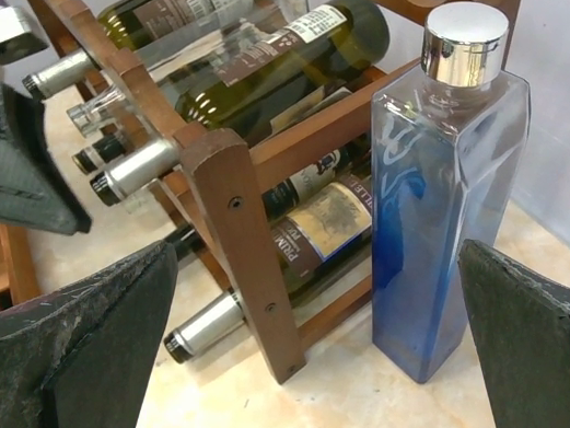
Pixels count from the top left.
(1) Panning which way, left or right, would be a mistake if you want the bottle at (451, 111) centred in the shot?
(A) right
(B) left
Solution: B
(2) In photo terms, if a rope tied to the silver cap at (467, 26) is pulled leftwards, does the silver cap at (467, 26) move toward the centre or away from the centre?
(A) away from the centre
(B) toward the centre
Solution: B
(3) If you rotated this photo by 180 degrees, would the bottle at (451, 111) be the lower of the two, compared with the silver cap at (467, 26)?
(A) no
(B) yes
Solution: A
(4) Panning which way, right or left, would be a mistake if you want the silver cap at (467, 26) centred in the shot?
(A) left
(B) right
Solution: A
